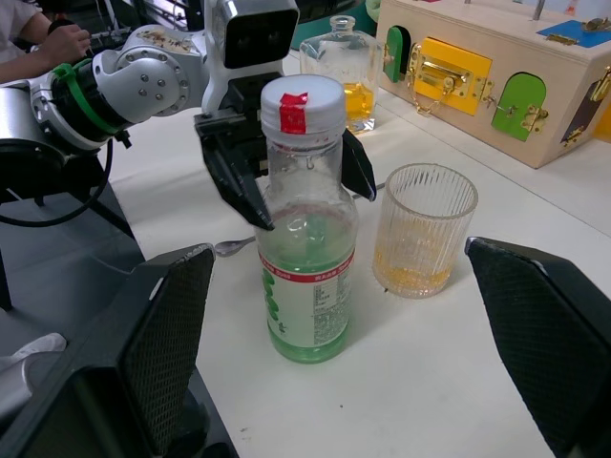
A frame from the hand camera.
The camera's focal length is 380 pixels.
**Hey, which is nearer the camera, the spot at (246, 197) or the ribbed white plastic cap near (303, 106)?**
the ribbed white plastic cap near (303, 106)

**Give the range difference of the spot at (311, 354) relative to the juice bottle near (306, 277). A rough figure will do.**
0.06m

**Could you estimate how far the spot at (368, 190) is from the camera? A rough figure will do.**
0.23m

**Depth to the spot at (272, 222), please. A rough figure will do.**
0.19m

**Looking at this photo, what's the depth of the spot at (349, 340)? A rough figure will do.**
0.29m

**Give the range difference of the spot at (242, 15) relative to the spot at (515, 257). A rough figure will do.**
0.11m

